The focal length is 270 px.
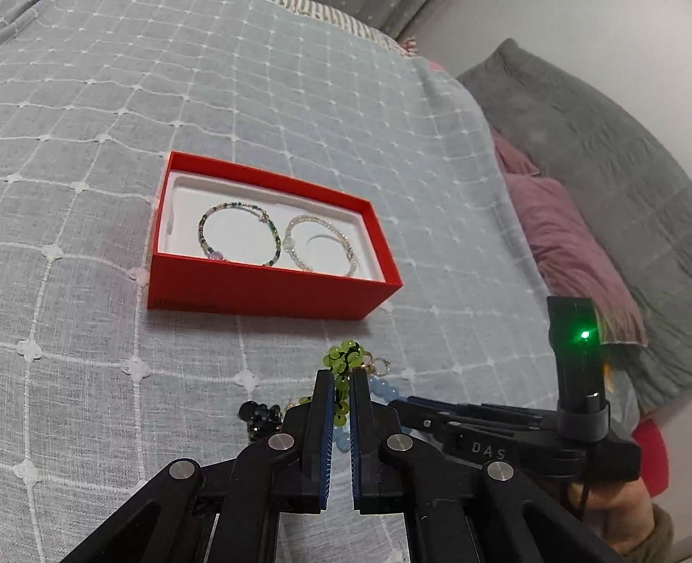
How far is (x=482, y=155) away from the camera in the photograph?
0.668 meters

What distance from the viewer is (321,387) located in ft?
0.352

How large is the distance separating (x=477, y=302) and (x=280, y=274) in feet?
1.040

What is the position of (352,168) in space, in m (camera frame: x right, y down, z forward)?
(0.009, -0.181, 0.447)

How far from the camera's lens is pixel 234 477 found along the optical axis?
0.064 metres

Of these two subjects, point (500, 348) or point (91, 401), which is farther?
point (500, 348)

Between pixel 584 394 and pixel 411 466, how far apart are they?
12.7cm

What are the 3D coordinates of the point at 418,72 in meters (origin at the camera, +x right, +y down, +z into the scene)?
(0.209, -0.634, 0.754)

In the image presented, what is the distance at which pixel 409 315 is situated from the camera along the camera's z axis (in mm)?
317

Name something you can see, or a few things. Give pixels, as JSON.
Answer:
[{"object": "clear bead bracelet", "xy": [320, 244]}, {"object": "green bead bracelet", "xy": [342, 377]}, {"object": "dark green-and-clear bracelet", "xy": [238, 233]}]

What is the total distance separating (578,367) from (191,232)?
0.243 m

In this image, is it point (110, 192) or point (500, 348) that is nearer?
point (110, 192)

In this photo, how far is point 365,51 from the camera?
2.249 ft

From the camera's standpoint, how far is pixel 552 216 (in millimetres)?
742

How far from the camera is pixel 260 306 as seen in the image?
214 millimetres

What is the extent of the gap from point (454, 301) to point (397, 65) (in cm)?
74.8

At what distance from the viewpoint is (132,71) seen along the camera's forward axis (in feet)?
0.973

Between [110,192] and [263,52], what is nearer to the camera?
[110,192]
